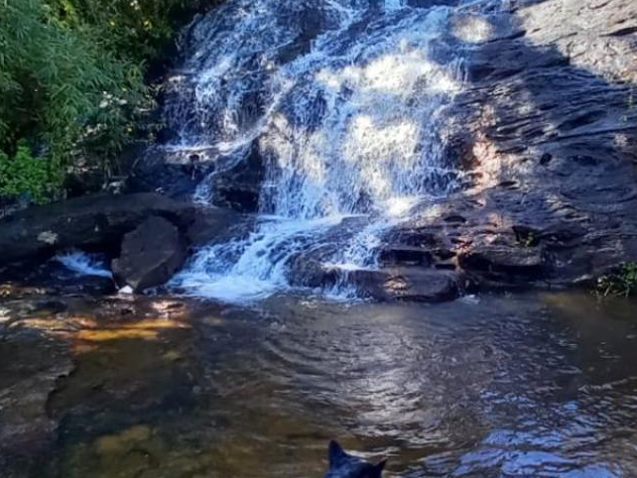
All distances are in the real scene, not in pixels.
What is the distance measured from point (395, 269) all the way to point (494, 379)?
283 cm

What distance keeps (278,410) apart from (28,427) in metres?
1.80

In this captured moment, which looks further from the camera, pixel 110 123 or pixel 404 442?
pixel 110 123

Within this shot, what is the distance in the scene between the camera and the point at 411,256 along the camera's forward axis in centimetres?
927

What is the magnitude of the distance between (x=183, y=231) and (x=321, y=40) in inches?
237

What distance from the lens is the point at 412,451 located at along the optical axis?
5.27 m

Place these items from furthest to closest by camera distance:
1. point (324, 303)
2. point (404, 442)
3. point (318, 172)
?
point (318, 172), point (324, 303), point (404, 442)

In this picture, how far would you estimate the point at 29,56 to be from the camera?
9.49 m

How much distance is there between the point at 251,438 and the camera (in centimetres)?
550

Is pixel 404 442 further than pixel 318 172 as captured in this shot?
No

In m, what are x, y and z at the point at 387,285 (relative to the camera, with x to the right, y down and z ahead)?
(0.85, 0.55, 8.77)

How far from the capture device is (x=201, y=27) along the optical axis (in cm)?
1625

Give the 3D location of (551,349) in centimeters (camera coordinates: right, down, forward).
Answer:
(224, 106, 692)

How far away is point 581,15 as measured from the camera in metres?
12.8

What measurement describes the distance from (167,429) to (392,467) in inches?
68.2

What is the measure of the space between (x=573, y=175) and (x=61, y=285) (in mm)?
6593

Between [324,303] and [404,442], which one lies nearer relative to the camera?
[404,442]

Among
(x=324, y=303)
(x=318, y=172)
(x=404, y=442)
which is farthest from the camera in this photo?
(x=318, y=172)

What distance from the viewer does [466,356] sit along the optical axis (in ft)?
22.7

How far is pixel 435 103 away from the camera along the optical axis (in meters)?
11.6

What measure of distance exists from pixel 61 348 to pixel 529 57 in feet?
28.1

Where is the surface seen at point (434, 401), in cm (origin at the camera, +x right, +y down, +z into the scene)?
(97, 133, 604)

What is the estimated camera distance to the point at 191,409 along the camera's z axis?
602 cm
